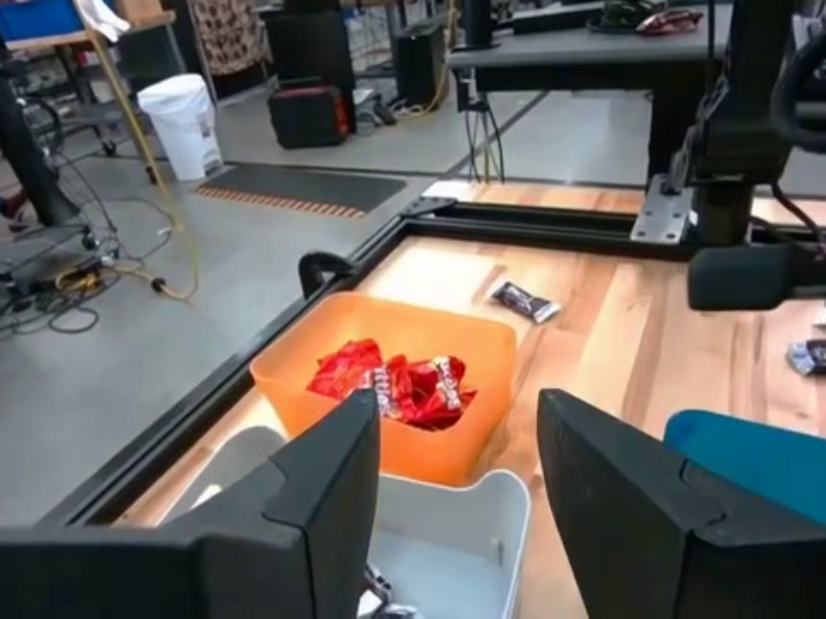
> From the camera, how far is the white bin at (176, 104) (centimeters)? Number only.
363.2
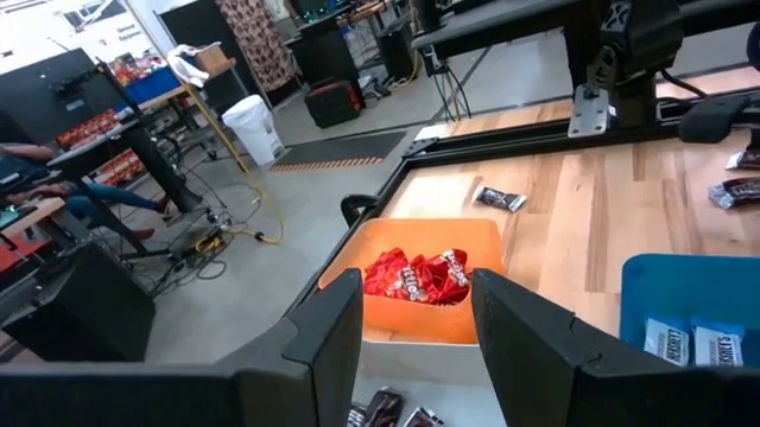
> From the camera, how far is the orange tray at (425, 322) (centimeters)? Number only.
36.6
